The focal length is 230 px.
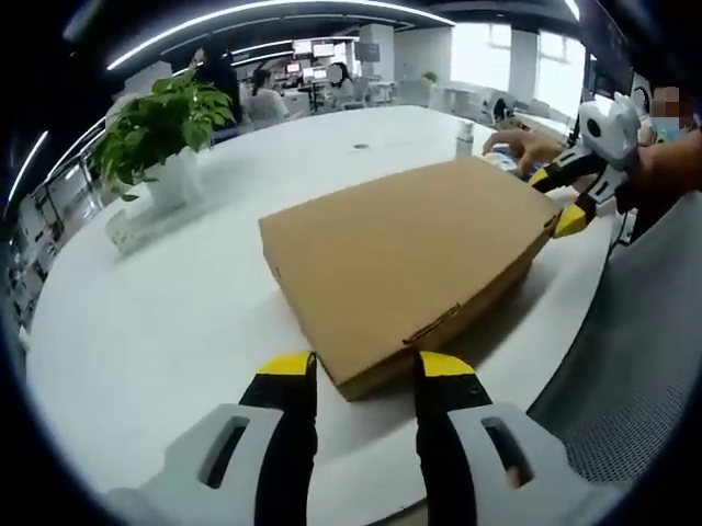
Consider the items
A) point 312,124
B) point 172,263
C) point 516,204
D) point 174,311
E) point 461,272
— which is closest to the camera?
point 461,272

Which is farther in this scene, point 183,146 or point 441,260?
point 183,146

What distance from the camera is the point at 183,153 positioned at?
1.175ft

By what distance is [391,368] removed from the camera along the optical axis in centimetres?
12.2

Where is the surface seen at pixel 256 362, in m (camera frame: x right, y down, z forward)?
(-0.100, 0.102, 0.188)

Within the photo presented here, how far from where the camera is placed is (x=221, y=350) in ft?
0.637

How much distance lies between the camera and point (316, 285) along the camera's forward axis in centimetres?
13.9

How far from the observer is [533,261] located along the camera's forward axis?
26.3cm

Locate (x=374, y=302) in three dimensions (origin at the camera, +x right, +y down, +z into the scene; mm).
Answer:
(8, 27, 129)

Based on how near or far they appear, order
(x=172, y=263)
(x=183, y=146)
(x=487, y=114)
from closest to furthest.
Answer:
(x=172, y=263)
(x=183, y=146)
(x=487, y=114)

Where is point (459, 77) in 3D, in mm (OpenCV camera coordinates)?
(2245, -4083, 3825)

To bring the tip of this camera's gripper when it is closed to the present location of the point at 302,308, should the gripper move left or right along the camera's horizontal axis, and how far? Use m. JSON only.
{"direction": "left", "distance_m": 0.031}

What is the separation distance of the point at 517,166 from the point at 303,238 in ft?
1.302

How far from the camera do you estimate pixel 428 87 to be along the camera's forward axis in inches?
92.17

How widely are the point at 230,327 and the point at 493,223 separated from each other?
27.9 cm

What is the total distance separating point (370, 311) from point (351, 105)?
113.94 inches

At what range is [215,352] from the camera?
192 millimetres

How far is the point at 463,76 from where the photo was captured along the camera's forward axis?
3.727 meters

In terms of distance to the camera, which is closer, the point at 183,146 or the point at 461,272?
the point at 461,272

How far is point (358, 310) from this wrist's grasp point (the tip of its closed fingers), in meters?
0.020

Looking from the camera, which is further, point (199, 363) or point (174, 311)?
point (174, 311)

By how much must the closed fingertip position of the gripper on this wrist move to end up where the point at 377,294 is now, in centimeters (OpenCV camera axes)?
(1.2, -2.8, 0.9)

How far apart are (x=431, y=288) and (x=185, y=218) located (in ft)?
1.583

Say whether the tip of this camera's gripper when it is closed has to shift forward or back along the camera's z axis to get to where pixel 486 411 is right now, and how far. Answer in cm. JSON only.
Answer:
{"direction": "back", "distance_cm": 7.1}

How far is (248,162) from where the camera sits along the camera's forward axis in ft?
1.829

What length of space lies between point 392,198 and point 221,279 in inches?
9.15

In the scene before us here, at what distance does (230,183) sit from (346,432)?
1.757ft
